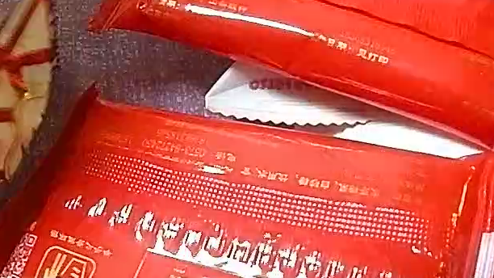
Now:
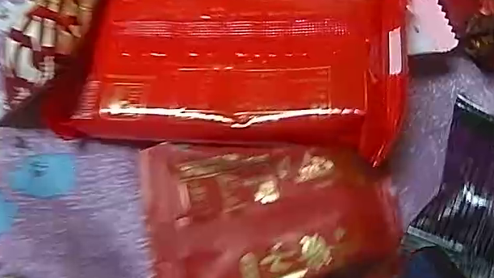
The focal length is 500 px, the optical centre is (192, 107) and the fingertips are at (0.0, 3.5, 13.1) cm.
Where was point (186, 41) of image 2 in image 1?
[173, 202]
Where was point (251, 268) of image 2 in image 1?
out of view
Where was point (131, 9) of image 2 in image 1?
[113, 129]
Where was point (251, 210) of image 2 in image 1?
out of view
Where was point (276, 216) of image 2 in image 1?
out of view
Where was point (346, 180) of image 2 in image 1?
out of view
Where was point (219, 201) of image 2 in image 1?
out of view
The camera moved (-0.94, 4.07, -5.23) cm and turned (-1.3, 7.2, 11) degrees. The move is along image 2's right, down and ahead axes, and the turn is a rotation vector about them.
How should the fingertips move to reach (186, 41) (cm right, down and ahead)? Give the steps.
Match in image 1: (173, 202)
Lens distortion: small
With the camera's turn undone = (173, 202) rotated by (1.3, -7.2, -11) degrees = (128, 199)
Shift in y = 199 - 41 = 158 px
Pixels from centre = 199 - 107 = 92 px
Depth = (focal length * move down - pixels from centre * move ahead) / shift = (500 * 4.07 - 92 * (-5.23)) / 158 = (2035 - (-481.16)) / 158 = 2516.16 / 158 = 15.9 cm
Right of the camera = (x - centre x) * depth / focal length = (186 - 192) * 15.9 / 500 = -0.2 cm
Down from the camera = (y - centre y) * depth / focal length = (41 - 107) * 15.9 / 500 = -2.1 cm
From the fingertips = (right, down, depth) - fingertips = (-0.2, -2.1, 15.9) - (0.0, 3.5, 13.1) = (-0.2, -5.6, 2.8) cm
Between the fingers? no
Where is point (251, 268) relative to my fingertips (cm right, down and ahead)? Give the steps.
Match in image 1: out of view, so can't triangulate
Depth ≈ 11.2 cm
Right of the camera ≈ 1.4 cm
Down from the camera ≈ 3.8 cm
From the fingertips = (right, down, depth) - fingertips = (1.4, 3.8, 11.2) - (0.0, 3.5, 13.1) = (1.4, 0.3, -1.9) cm
Between the fingers? yes
